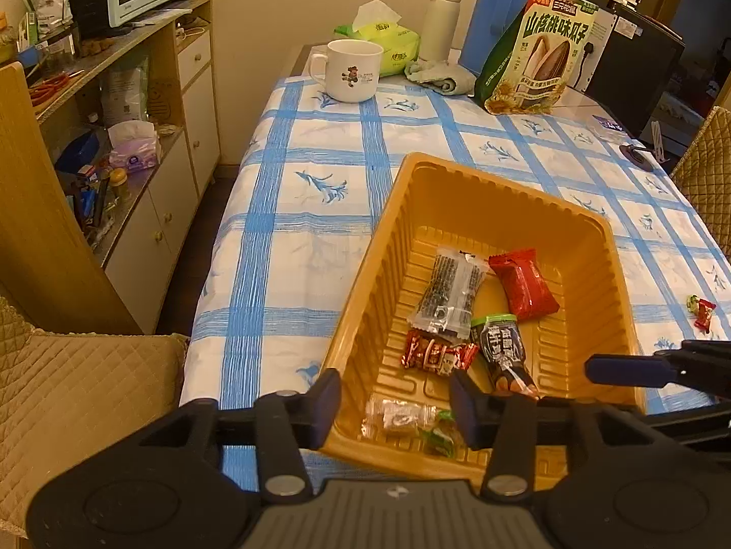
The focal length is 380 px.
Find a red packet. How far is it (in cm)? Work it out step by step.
Location: (523, 283)
Edge pixels: (509, 252), (539, 318)
Size in the image = sqrt((539 - 509)**2 + (318 - 252)**2) = 72 px
True size ~ 6.5 cm
Depth = focal length * true size / size in the image = 380 * 6.5 / 72 = 34.3 cm
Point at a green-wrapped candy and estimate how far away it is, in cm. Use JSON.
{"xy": [439, 433], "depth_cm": 22.6}
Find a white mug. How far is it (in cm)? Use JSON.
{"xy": [351, 69], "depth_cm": 46.8}
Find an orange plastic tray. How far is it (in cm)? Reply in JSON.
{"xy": [391, 248], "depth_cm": 27.0}
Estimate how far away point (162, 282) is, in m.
0.931
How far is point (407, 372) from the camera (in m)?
0.271
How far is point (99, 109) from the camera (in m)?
0.775
